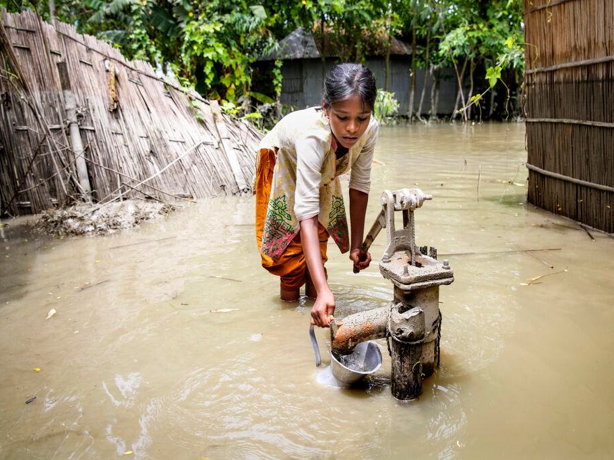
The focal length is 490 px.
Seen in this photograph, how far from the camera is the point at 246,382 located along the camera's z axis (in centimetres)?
206

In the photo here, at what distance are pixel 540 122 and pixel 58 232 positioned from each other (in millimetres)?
4351

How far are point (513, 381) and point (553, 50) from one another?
10.5ft

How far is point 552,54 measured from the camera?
13.4ft

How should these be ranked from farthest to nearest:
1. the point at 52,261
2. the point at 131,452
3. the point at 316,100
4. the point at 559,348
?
the point at 316,100 > the point at 52,261 > the point at 559,348 > the point at 131,452

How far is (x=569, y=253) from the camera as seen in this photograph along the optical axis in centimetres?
332

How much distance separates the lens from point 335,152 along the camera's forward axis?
225 cm

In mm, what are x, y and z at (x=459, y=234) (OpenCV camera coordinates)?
(1204, 32, 3886)

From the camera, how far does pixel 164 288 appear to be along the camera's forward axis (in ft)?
10.1

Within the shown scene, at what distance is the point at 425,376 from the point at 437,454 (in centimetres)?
40

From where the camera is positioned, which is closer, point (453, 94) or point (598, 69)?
point (598, 69)

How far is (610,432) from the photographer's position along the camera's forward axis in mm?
1642

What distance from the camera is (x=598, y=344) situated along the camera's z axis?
217 centimetres

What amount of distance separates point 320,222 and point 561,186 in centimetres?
262

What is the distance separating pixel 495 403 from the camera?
1.83 m

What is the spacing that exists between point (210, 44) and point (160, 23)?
188 cm

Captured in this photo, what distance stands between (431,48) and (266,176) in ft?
48.9

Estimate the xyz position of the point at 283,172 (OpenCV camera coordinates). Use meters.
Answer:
(-0.12, -0.29, 2.45)

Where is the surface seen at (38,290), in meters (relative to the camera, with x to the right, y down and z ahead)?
(-1.67, 0.38, 3.11)

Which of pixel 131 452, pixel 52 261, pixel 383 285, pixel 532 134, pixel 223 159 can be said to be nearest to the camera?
pixel 131 452

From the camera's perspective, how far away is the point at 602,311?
2.46 m

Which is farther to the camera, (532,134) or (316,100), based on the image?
(316,100)

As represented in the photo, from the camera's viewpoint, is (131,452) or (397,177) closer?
(131,452)
